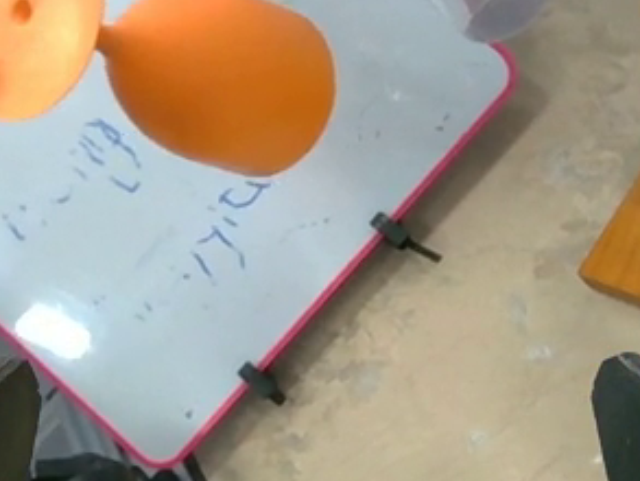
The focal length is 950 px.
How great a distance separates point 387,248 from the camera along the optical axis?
2.477 ft

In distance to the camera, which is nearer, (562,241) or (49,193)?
(562,241)

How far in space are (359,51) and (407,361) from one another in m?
0.236

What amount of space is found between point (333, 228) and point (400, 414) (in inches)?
5.98

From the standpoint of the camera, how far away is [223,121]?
15.23 inches

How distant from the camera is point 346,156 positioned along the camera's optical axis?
28.44 inches

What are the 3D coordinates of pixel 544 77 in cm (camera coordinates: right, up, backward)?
(17.7, 12.7, -75.0)

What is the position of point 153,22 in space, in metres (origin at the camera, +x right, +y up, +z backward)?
(-0.065, 0.084, -0.373)

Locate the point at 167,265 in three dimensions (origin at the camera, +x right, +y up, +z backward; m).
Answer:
(-0.117, -0.020, -0.726)

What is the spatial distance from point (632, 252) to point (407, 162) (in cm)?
19.4

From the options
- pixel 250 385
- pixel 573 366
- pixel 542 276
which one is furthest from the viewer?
pixel 250 385

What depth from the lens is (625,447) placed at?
0.446 ft

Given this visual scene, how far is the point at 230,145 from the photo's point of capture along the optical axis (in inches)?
15.57

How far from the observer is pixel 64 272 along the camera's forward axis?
2.388 feet

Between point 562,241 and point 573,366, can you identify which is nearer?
point 573,366

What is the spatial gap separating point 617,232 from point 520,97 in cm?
18.9

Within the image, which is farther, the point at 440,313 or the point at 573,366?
the point at 440,313

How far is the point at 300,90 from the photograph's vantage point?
15.61 inches

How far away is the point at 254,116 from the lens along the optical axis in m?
0.390

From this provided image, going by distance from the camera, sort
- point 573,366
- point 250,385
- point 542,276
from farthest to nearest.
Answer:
point 250,385 → point 542,276 → point 573,366

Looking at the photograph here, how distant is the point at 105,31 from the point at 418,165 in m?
0.384

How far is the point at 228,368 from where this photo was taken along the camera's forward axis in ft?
2.372

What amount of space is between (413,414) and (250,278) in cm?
16.5
